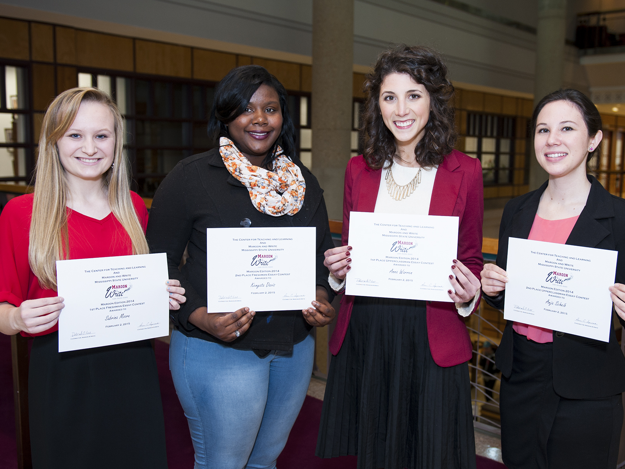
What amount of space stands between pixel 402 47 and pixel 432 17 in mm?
10253

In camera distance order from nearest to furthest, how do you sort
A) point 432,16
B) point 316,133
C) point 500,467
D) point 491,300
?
point 491,300, point 500,467, point 316,133, point 432,16

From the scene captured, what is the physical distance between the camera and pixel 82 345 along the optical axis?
4.58ft

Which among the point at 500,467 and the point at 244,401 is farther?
the point at 500,467

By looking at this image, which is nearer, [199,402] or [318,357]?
[199,402]

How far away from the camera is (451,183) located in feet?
5.39

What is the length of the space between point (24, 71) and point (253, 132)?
24.1 feet

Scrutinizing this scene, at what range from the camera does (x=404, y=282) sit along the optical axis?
5.20 ft

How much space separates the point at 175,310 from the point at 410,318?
0.76 metres

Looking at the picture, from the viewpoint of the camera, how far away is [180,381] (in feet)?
5.23

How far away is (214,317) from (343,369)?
1.63ft

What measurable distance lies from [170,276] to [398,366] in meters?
0.78

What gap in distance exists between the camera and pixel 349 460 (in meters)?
2.56

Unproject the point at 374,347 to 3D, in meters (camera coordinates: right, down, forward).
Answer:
(0.21, 0.38, 1.67)

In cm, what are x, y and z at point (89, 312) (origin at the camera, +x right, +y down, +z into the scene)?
(-61, 22, 140)

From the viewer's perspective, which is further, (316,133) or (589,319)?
(316,133)

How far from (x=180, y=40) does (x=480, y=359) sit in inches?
278

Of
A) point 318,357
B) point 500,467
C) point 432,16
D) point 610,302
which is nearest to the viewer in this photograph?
point 610,302

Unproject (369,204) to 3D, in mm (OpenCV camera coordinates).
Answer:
(194, -102, 1723)

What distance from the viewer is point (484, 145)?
15.8 meters

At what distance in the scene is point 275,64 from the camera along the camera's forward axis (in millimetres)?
10537

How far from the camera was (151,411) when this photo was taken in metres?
1.57

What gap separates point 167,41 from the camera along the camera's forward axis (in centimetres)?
830
